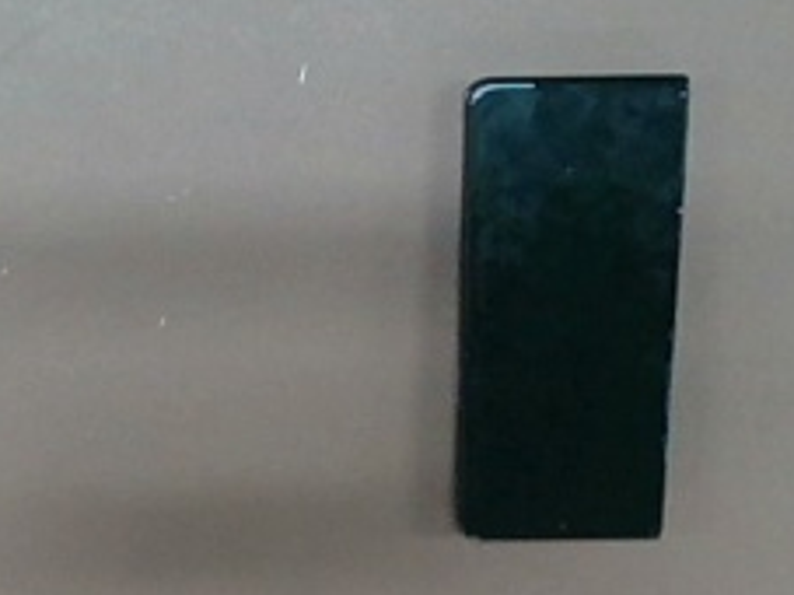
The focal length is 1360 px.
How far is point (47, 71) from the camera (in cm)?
43.7
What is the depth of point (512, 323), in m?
0.452
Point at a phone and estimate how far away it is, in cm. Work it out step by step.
Position in the image: (571, 194)
Edge pixels: (565, 535), (577, 77)
Size in the image = √((577 - 565)² + (535 - 77)²) = 458 px
Real size ≈ 15.4 cm
Depth = focal length × real size / size in the image = 1360 × 15.4 / 458 = 45.7 cm
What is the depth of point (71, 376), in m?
0.465
